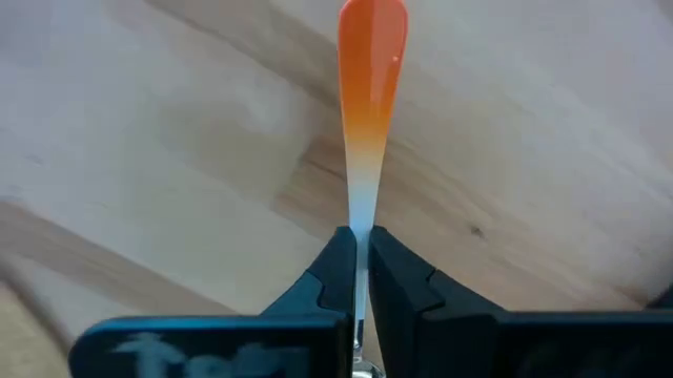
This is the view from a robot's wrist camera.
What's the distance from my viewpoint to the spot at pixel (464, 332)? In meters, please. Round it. 0.05 meters.
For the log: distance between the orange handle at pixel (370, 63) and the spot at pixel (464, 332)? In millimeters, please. 70 millimeters.
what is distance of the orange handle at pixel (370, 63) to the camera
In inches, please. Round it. 4 inches.
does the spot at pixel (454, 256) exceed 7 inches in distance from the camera No.
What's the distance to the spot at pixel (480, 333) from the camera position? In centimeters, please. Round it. 4 centimeters.
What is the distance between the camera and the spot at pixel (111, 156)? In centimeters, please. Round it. 11 centimeters.
